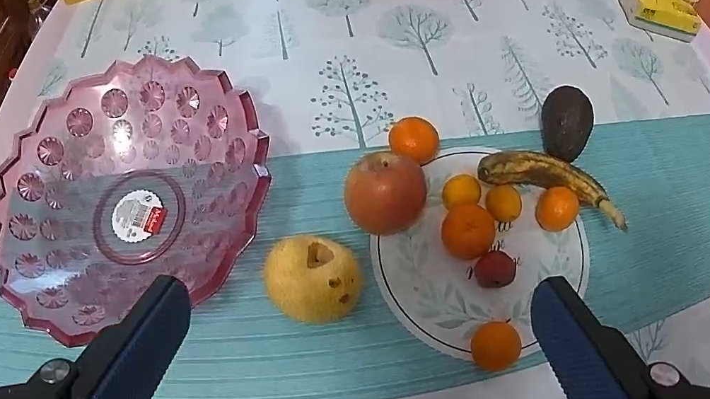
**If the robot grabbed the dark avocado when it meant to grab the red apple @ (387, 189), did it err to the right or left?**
right

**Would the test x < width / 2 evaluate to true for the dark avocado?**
no

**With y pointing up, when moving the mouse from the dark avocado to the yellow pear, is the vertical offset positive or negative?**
negative

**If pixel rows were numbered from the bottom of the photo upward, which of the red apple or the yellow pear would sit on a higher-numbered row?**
the red apple

